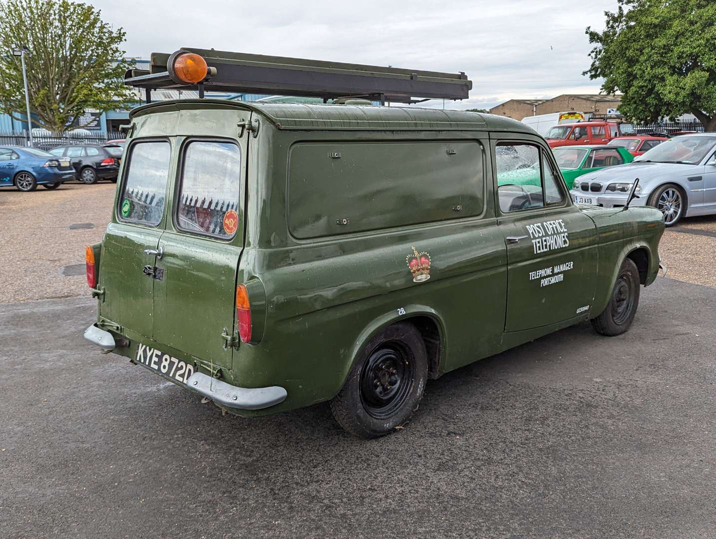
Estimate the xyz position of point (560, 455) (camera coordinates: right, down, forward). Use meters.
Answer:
(1.19, 1.10, 3.66)

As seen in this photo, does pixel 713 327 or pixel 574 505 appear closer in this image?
pixel 574 505

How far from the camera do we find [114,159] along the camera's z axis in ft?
74.6

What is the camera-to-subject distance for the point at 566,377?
484 cm

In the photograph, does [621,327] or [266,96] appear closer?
[266,96]

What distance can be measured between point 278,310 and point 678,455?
8.17 ft

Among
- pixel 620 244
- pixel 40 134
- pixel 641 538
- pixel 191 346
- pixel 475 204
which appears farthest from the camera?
pixel 40 134

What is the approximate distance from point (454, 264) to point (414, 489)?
56.5 inches

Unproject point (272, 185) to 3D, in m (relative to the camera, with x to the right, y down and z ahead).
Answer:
(-0.45, -0.44, 3.27)

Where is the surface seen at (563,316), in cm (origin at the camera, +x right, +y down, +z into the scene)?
(164, 38, 497)

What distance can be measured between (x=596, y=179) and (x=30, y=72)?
105 feet

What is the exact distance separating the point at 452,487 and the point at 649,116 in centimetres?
2988

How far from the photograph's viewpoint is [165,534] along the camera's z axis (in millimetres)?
2969

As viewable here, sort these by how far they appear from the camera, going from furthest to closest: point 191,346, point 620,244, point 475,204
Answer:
1. point 620,244
2. point 475,204
3. point 191,346

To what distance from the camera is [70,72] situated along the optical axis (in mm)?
33844

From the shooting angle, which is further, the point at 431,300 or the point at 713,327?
the point at 713,327

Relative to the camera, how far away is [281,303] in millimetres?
3178

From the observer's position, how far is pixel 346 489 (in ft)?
11.0

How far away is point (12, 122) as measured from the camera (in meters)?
39.5

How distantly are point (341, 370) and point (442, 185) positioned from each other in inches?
56.8

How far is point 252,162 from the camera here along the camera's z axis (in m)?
3.28

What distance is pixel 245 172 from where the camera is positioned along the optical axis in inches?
130

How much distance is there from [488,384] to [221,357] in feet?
7.31
